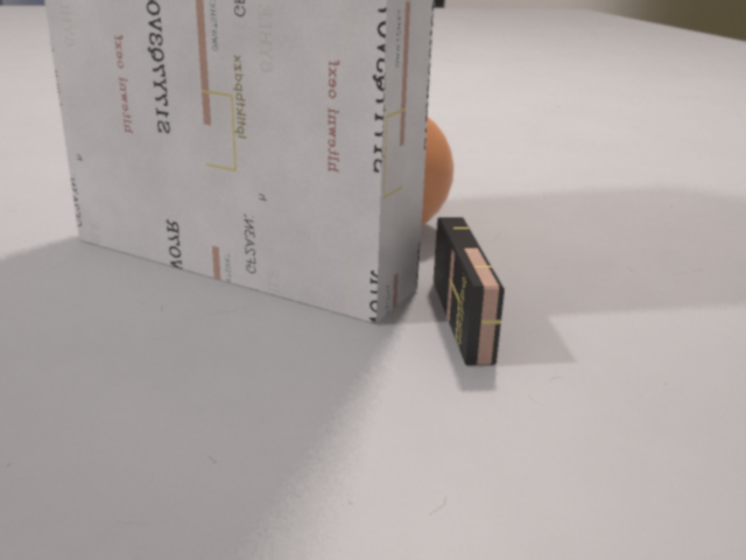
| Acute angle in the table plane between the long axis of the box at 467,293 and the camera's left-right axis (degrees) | 85 degrees |
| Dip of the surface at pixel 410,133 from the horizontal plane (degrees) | 90 degrees |
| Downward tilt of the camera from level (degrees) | 25 degrees |
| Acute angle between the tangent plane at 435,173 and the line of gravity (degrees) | 12 degrees |
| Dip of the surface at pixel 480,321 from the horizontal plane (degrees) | 90 degrees |
